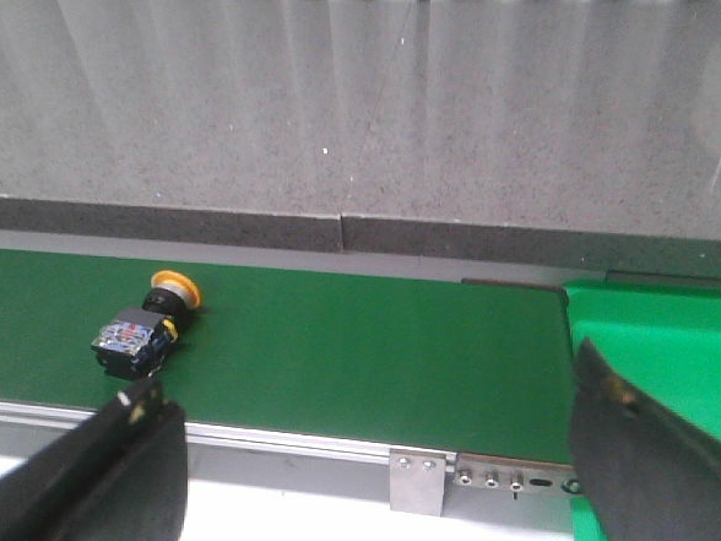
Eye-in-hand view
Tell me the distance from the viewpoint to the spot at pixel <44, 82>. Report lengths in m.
It's about 0.734 m away.
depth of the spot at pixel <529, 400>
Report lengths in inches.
The spot at pixel <529, 400> sits about 15.1 in away.
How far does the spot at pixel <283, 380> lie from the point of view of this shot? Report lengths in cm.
I'd say 40.1 cm.
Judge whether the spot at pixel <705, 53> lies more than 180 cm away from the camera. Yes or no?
No
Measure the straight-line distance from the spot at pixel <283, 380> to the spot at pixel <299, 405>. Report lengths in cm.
Somewhere around 2.3 cm.
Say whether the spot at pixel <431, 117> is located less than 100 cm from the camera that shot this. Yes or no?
Yes
